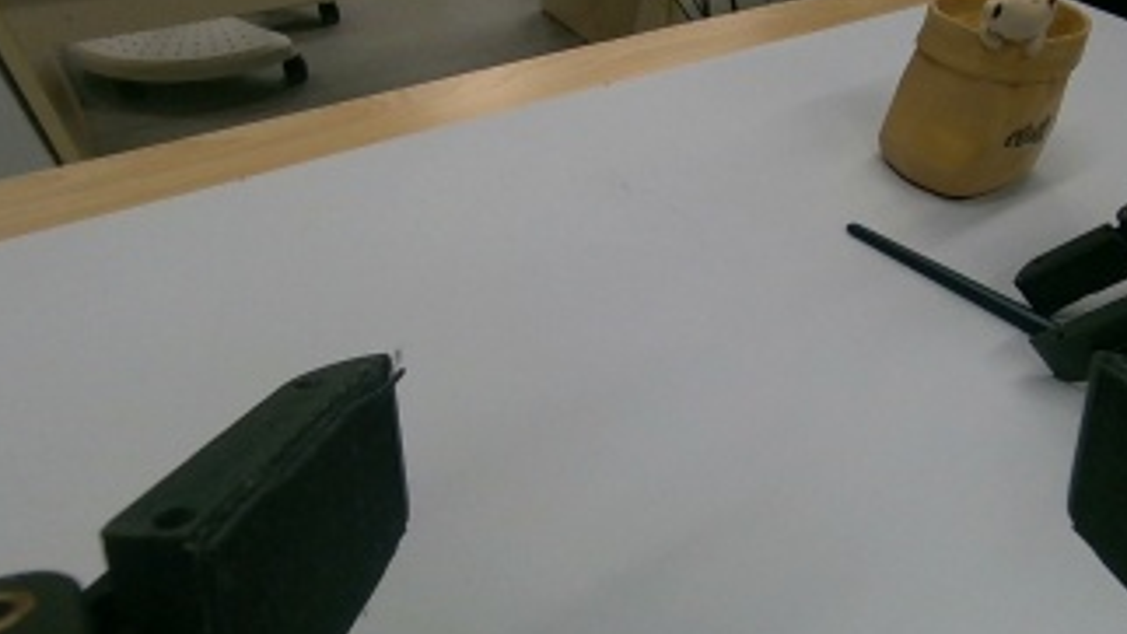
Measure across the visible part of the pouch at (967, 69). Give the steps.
Actual span ≈ 7.1 cm
Edge pixels: (915, 48), (1057, 107)
Span in the image = √((1057 − 915)² + (107 − 48)²) = 154 px
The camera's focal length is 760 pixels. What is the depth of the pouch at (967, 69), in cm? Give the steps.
Distance = focal length × actual span / span in the image = 760 × 7.1 / 154 = 35.0 cm
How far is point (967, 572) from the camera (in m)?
0.222
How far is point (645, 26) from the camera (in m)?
1.727
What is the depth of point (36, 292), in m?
0.294
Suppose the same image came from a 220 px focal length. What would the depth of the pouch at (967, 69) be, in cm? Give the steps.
Distance = focal length × actual span / span in the image = 220 × 7.1 / 154 = 10.1 cm
